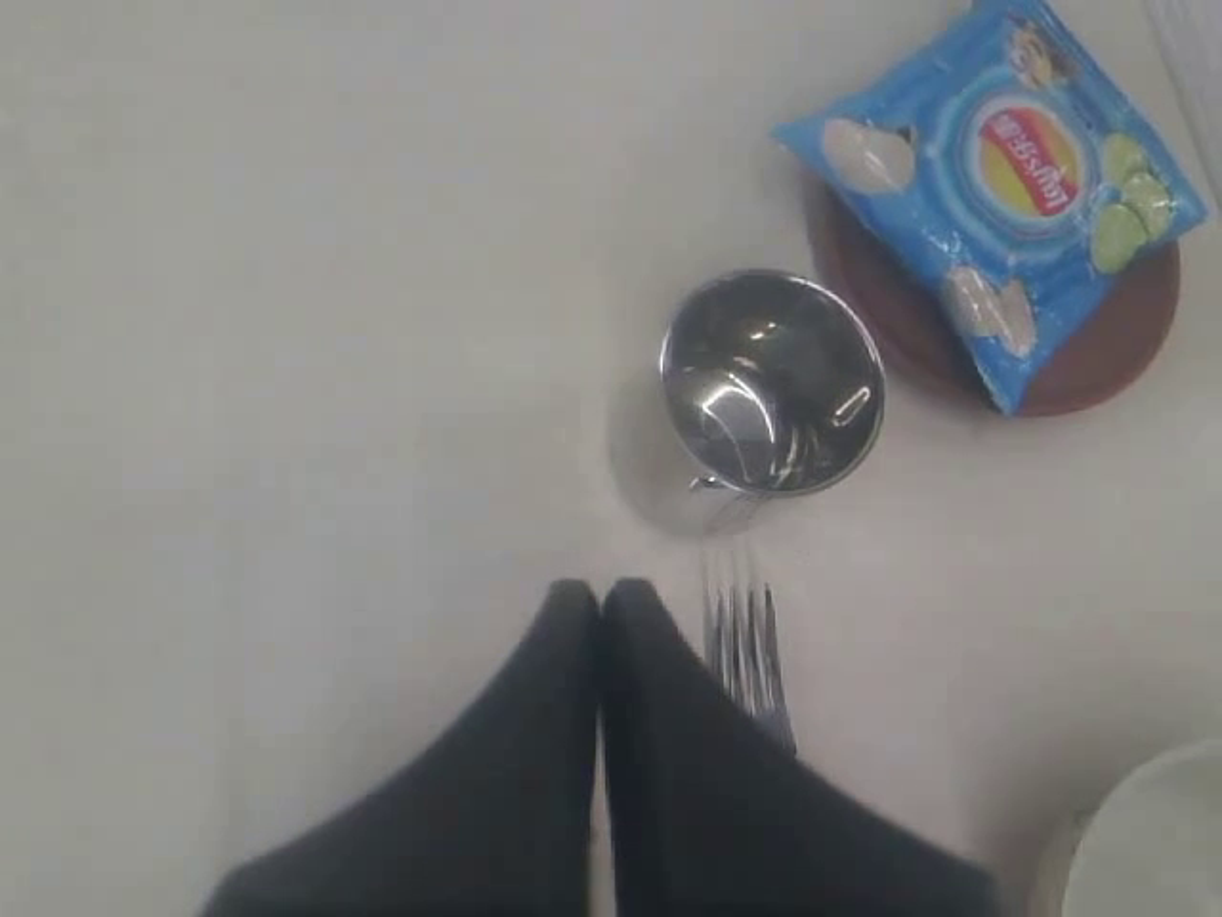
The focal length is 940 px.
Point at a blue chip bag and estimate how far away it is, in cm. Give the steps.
Location: (1012, 176)
Edges: (907, 62), (1101, 298)
Apparent span = sqrt((1101 - 907)^2 + (298 - 62)^2) = 306 px
True span: about 11.8 cm
Distance from the camera = focal length * true span / apparent span = 940 * 11.8 / 306 = 36.2 cm
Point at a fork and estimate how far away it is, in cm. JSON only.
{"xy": [739, 610], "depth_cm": 32.6}
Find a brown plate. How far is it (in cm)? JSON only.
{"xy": [1114, 348], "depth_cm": 37.3}
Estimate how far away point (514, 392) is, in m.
0.337
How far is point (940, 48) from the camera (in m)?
0.367
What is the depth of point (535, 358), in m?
0.342
